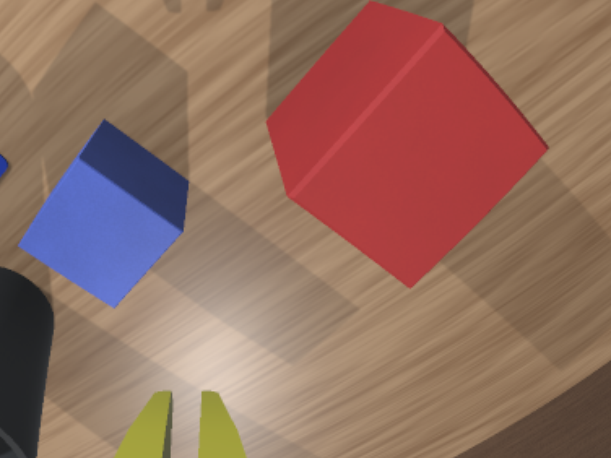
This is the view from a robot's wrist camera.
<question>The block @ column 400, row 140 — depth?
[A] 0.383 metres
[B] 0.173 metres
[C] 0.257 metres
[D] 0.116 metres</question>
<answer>D</answer>
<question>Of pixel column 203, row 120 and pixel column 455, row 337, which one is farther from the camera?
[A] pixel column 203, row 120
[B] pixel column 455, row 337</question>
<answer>B</answer>
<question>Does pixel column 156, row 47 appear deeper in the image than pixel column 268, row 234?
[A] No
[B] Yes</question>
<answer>A</answer>
